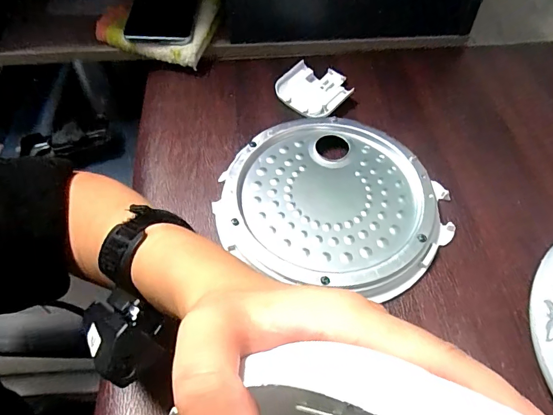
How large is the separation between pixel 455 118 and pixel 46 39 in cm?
52.6

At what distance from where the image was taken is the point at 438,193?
38.0cm

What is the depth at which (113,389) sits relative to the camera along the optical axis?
0.962 ft

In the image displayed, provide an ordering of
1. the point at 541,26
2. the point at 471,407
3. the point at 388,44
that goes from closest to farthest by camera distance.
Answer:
the point at 471,407 < the point at 388,44 < the point at 541,26

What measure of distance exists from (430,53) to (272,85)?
21.7cm

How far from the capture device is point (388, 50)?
0.515 meters

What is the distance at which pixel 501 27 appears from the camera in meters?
0.545

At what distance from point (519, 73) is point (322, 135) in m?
0.302

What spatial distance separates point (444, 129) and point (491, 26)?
212 mm

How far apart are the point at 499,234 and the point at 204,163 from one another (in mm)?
288

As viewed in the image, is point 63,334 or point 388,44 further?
point 388,44

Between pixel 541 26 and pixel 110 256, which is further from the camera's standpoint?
pixel 541 26

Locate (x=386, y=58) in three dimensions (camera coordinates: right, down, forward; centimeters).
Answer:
(14.1, -19.1, 50.8)

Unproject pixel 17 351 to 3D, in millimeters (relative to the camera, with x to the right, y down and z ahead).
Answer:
(-256, 141, 435)

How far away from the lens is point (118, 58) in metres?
0.497

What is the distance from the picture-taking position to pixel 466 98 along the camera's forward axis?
0.481 metres

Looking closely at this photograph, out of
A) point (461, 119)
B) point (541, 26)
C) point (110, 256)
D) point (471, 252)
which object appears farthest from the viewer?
point (541, 26)

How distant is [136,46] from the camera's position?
485 mm

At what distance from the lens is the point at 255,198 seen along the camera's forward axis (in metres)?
0.368

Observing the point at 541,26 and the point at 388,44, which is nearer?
the point at 388,44

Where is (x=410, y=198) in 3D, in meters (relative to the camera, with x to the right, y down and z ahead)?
(0.122, -0.009, 0.367)

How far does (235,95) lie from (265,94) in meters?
0.034

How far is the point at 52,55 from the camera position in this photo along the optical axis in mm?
508
